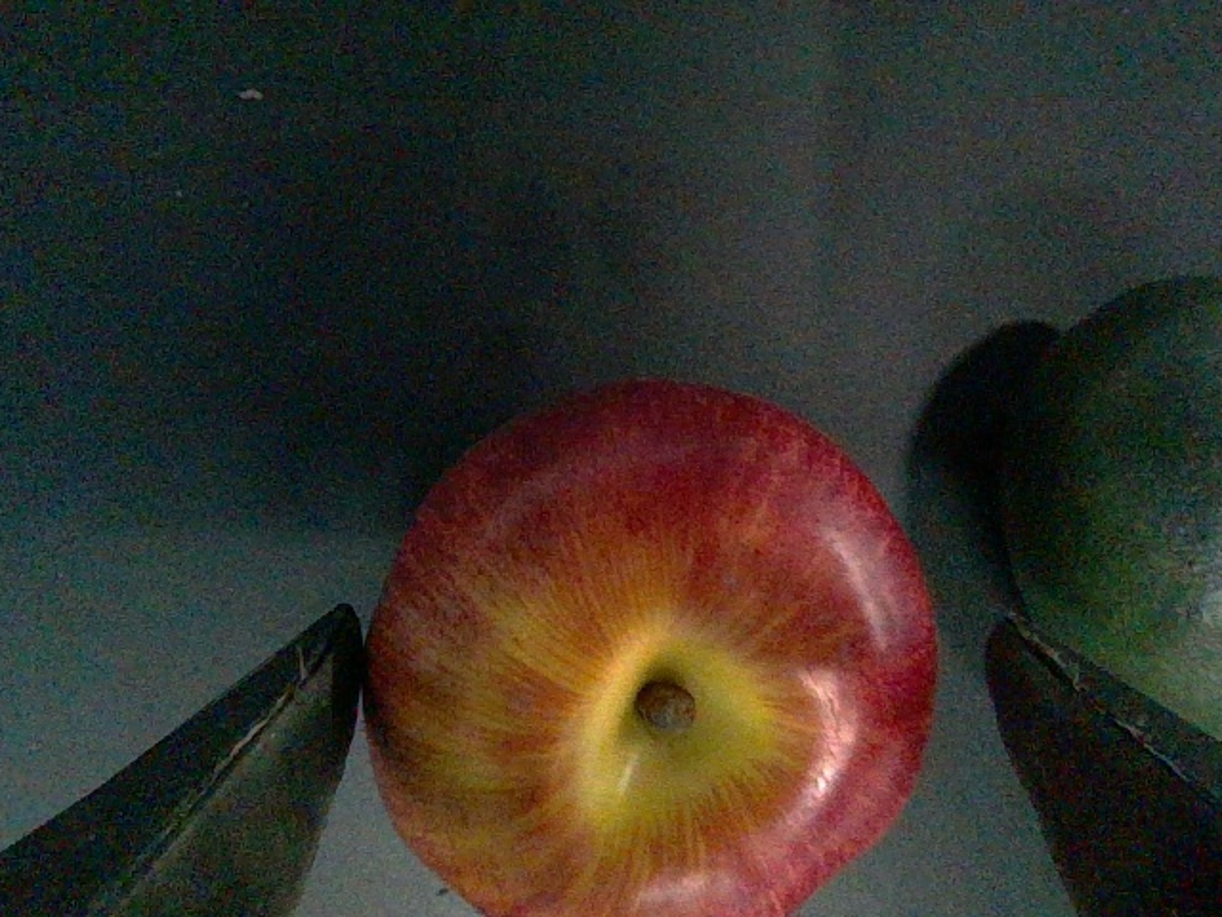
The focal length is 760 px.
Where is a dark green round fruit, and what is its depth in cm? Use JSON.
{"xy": [1117, 480], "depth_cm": 12.2}
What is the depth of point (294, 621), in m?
0.145
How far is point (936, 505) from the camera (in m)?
0.162
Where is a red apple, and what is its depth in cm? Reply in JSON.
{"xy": [650, 652], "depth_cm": 8.8}
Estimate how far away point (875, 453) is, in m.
0.161
